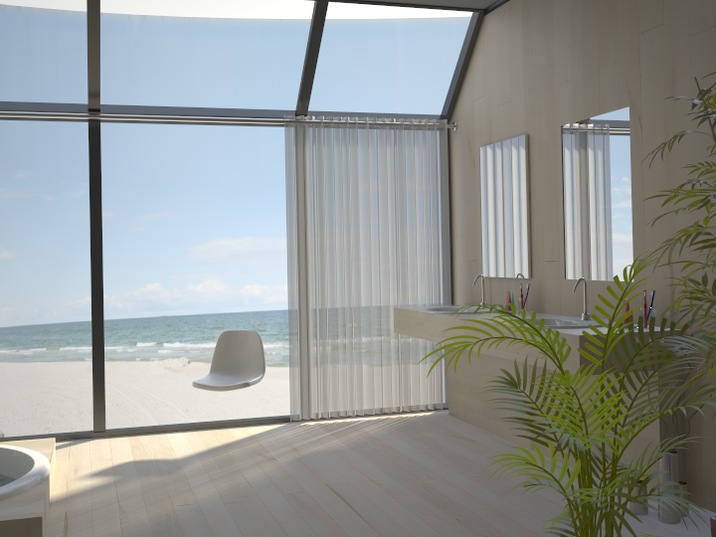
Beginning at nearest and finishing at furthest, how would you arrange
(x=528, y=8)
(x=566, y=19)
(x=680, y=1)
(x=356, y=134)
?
(x=680, y=1)
(x=566, y=19)
(x=528, y=8)
(x=356, y=134)

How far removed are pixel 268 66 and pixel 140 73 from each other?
7.50 ft

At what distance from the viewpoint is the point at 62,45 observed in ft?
50.3

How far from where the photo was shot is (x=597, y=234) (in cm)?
461

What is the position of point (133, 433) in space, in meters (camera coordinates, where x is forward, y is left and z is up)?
(5.78, 1.46, -1.07)

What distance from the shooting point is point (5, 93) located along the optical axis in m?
15.0

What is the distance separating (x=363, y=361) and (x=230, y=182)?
10.4 metres

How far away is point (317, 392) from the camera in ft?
19.8

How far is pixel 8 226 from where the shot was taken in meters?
15.0

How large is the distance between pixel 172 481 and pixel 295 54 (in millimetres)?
12690

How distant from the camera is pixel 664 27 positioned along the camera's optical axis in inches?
158

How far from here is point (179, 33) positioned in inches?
626

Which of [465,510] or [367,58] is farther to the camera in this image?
[367,58]

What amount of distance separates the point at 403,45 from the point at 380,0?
1104 centimetres

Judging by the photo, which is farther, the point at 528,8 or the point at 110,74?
the point at 110,74

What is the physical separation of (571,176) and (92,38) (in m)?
2.97

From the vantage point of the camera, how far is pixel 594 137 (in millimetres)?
4609

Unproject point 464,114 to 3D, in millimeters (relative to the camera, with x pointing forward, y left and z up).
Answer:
(6161, -754, 1083)

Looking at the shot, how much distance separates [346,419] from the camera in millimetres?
6173

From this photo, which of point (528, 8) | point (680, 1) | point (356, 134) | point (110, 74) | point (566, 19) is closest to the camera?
point (680, 1)

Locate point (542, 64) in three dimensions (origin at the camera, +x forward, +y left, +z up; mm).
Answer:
(5096, -1078, 1194)

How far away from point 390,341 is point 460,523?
2.50 meters

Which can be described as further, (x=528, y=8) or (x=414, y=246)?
(x=414, y=246)
